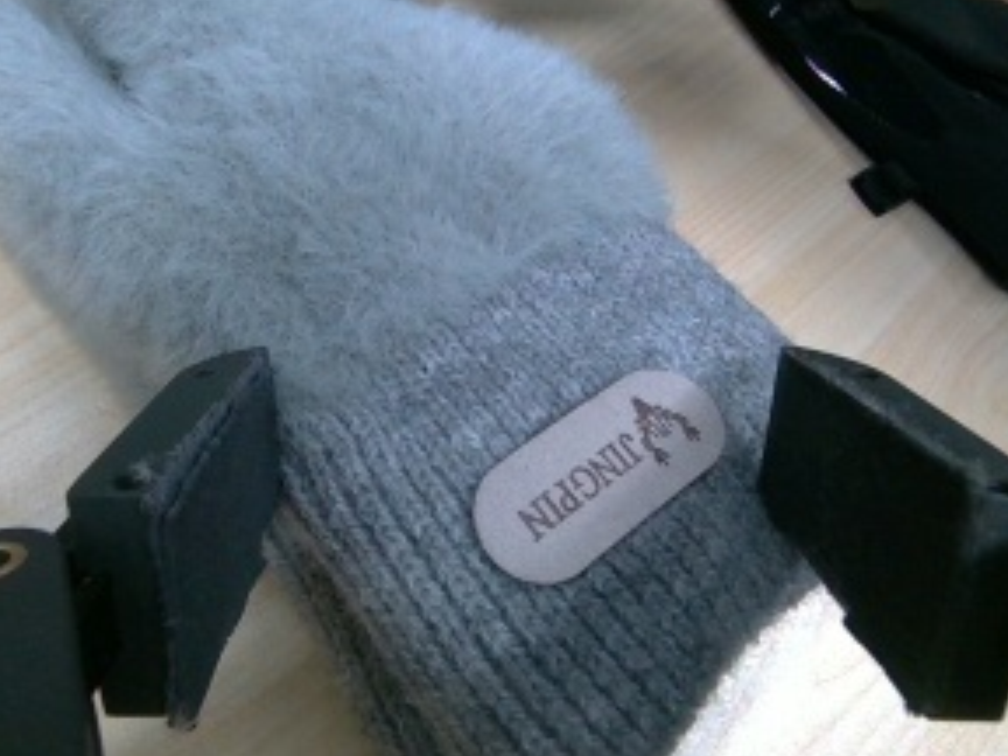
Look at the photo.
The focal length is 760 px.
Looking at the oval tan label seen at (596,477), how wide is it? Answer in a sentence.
The oval tan label seen at (596,477) has a width of 1.6 centimeters.
